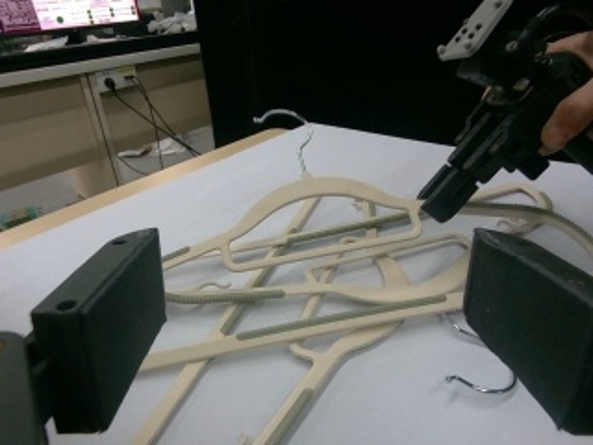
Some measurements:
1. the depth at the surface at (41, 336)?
Estimated at 0.063 m.
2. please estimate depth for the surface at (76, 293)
Close to 0.068 m.
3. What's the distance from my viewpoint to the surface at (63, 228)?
Somewhere near 0.450 m.
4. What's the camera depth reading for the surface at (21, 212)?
Roughly 1.951 m.
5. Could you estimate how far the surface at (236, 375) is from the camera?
I'd say 0.261 m.
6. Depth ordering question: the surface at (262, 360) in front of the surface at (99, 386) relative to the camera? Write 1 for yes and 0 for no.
0
